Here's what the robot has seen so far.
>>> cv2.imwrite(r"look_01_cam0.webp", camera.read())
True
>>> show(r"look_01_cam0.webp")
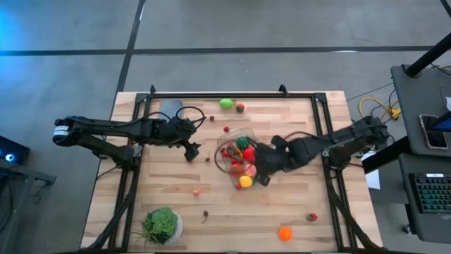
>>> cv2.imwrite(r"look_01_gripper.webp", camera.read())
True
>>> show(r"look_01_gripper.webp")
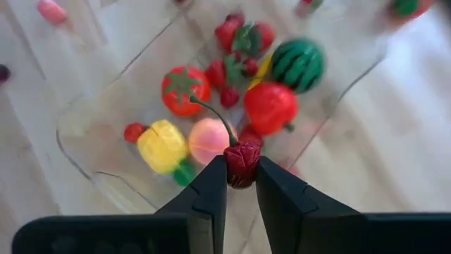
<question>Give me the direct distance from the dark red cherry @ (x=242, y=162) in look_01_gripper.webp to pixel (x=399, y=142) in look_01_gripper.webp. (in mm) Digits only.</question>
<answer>299</answer>
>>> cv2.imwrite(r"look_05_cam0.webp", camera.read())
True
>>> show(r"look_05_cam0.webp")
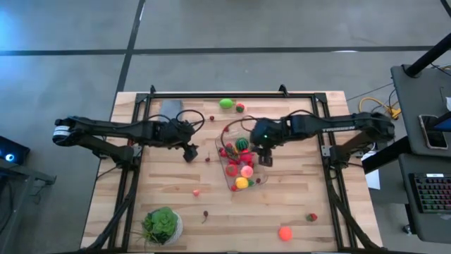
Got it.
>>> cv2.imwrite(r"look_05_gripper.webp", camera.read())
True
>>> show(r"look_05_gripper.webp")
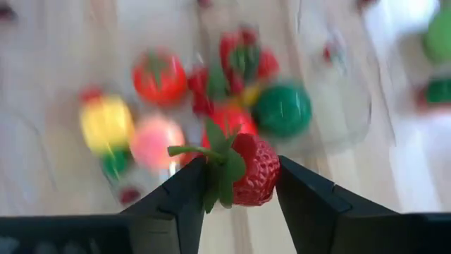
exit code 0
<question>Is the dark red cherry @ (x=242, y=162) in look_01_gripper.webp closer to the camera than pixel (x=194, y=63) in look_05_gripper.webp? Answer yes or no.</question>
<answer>yes</answer>
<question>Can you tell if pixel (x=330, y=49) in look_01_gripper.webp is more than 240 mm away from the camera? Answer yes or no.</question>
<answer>yes</answer>
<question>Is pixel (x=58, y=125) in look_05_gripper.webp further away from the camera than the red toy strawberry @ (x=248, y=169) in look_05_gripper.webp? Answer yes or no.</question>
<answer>yes</answer>
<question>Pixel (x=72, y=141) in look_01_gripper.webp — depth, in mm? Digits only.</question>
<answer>268</answer>
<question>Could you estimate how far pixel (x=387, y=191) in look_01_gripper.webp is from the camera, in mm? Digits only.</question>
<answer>289</answer>
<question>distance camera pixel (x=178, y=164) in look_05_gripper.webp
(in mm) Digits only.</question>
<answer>233</answer>
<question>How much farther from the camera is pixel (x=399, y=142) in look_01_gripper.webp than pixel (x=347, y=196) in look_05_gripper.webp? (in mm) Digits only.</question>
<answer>233</answer>
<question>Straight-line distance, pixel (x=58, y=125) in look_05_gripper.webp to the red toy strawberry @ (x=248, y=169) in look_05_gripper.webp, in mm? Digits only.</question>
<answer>263</answer>
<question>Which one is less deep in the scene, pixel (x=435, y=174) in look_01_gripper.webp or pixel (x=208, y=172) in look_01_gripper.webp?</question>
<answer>pixel (x=208, y=172) in look_01_gripper.webp</answer>
